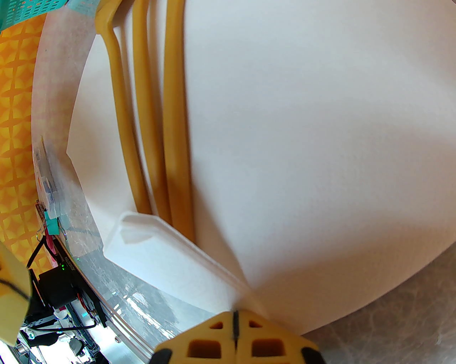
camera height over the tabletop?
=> 2.4 inches
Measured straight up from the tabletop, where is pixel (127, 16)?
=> 0.0 inches
